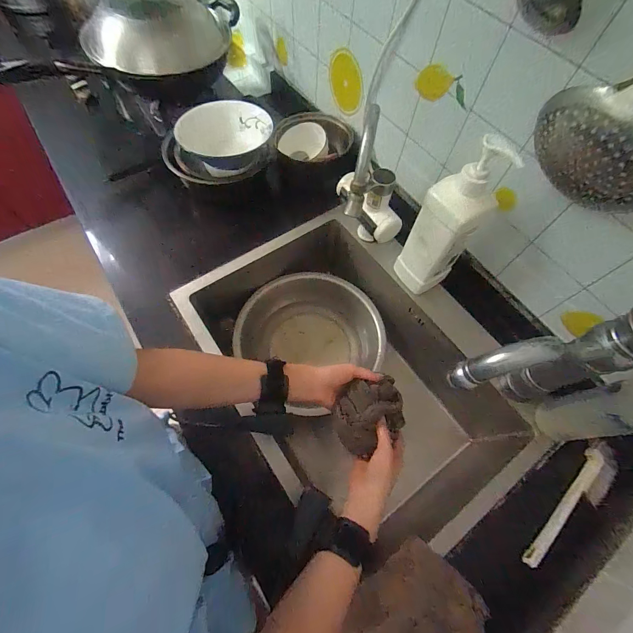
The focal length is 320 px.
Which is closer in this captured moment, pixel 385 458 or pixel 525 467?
pixel 385 458

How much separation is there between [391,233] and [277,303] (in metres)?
0.313

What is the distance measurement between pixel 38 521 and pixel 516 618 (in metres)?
0.531

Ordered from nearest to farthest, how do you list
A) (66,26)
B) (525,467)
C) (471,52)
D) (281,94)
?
(471,52), (525,467), (281,94), (66,26)

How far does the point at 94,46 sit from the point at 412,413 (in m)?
1.036

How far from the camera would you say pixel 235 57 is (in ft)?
3.017

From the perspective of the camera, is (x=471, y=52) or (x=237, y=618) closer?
(x=237, y=618)

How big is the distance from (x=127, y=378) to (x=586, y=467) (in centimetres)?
64.3

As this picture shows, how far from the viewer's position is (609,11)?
31.2 cm

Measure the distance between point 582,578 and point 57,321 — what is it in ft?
2.104

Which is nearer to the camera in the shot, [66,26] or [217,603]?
[217,603]

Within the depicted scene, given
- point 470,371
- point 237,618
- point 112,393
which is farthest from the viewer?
point 237,618

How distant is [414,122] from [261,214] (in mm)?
400

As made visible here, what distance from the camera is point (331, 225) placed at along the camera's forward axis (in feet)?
2.277

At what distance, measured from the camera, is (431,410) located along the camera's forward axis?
71.8 centimetres

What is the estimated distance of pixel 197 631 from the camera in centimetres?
23.9

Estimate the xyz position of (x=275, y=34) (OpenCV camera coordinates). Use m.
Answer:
(-0.100, -0.688, 0.771)

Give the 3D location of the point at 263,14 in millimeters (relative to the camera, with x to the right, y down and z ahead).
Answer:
(-130, -741, 774)

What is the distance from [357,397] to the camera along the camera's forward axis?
1.430ft

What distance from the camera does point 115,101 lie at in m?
0.846

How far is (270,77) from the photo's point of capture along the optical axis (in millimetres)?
856

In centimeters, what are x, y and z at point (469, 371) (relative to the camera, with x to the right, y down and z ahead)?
(15.2, 5.5, 31.4)

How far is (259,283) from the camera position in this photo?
713 mm
